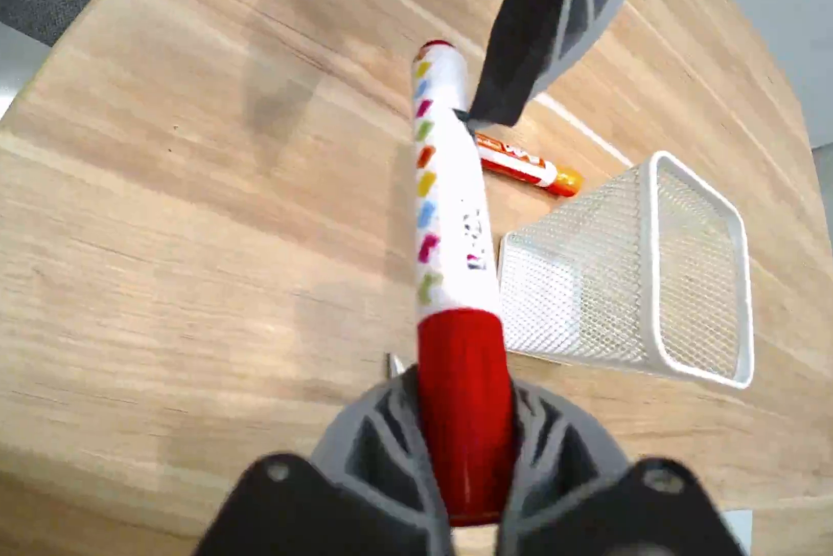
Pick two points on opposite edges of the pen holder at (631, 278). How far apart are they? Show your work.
Actual span ≈ 9.0 cm
Opposite edges: (618, 368), (649, 158)
Apparent span = sqrt((649 - 618)^2 + (368 - 158)^2) = 212 px
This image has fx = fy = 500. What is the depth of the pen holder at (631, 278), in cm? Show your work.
Distance = focal length * actual span / apparent span = 500 * 9.0 / 212 = 21.2 cm
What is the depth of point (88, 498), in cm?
14.6
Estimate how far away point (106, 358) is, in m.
0.16
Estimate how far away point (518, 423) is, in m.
0.09
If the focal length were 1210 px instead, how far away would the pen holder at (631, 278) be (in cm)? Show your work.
Distance = focal length * actual span / apparent span = 1210 * 9.0 / 212 = 51.4 cm
